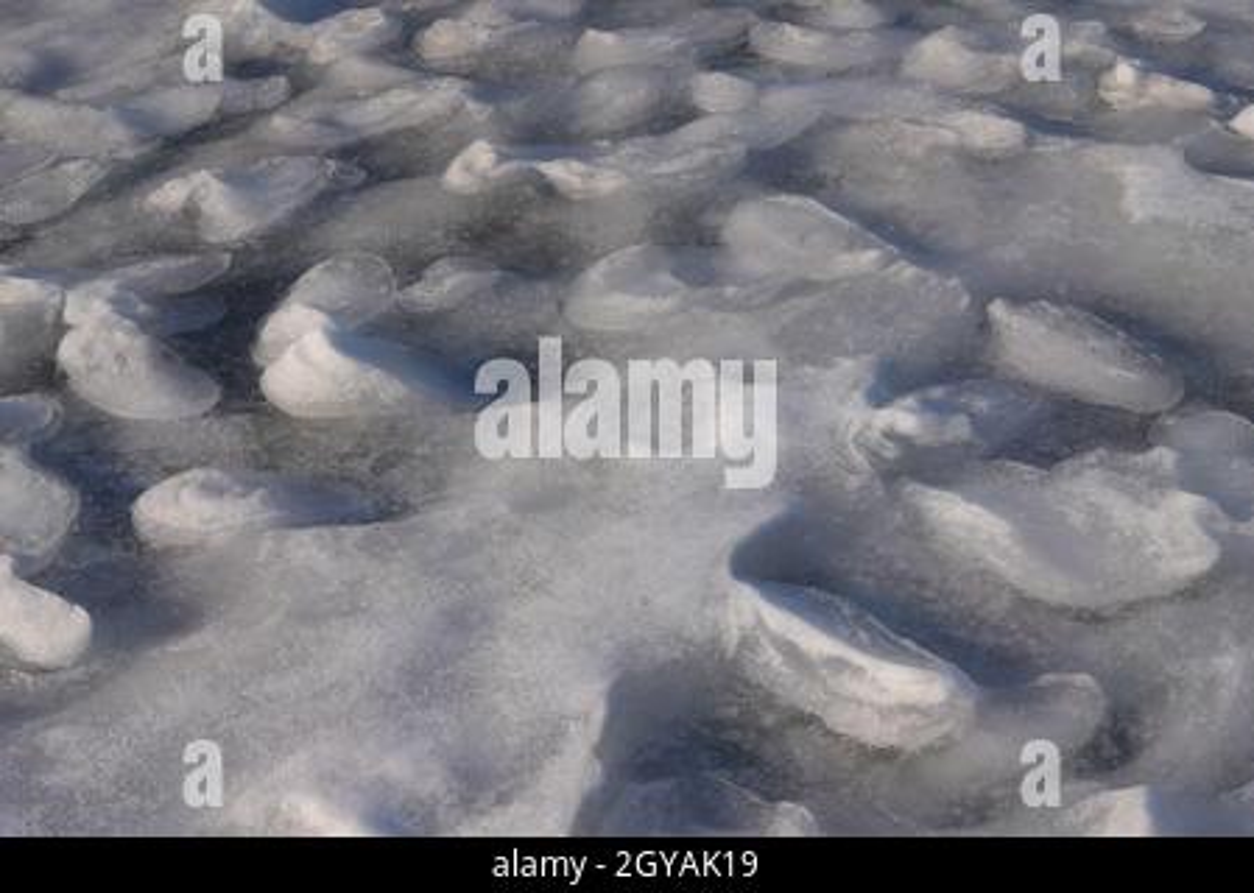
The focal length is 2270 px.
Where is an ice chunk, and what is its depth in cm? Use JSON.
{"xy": [1073, 531], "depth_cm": 337.4}
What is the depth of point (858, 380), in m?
3.723
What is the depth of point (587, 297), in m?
4.000
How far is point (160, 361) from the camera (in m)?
3.865
